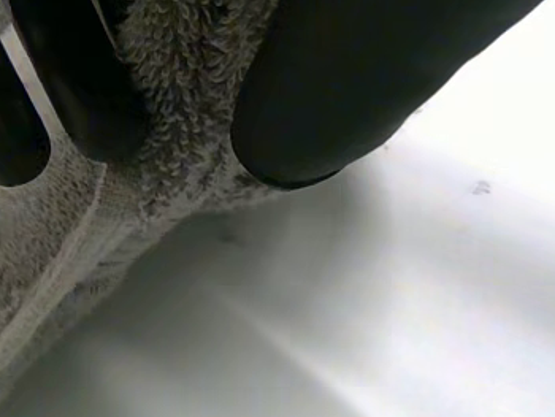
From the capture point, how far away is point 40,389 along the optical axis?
0.598 feet

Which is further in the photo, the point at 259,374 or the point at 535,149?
the point at 535,149

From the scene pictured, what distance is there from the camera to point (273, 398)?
18.3cm

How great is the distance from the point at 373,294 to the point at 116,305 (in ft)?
0.274

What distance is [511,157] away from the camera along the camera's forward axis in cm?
25.3

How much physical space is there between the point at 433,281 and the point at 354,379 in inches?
1.80

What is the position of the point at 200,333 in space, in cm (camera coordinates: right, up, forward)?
(-2.4, -3.9, 19.7)

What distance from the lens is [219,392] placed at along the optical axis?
183mm

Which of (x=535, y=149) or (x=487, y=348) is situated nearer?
(x=487, y=348)

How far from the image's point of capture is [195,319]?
0.656ft

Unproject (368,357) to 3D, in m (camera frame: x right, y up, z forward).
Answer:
(0.026, -0.044, 0.192)

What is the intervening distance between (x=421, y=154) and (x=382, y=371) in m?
0.099

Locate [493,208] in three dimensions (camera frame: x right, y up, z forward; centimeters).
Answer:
(7.6, 0.0, 23.5)

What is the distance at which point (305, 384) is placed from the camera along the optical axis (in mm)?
186

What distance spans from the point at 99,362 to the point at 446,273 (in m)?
0.115

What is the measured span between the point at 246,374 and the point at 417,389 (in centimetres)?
4.8

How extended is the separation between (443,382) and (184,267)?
8.8cm

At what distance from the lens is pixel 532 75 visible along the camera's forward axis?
0.291m

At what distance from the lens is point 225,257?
0.218 meters

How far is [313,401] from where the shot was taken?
182mm
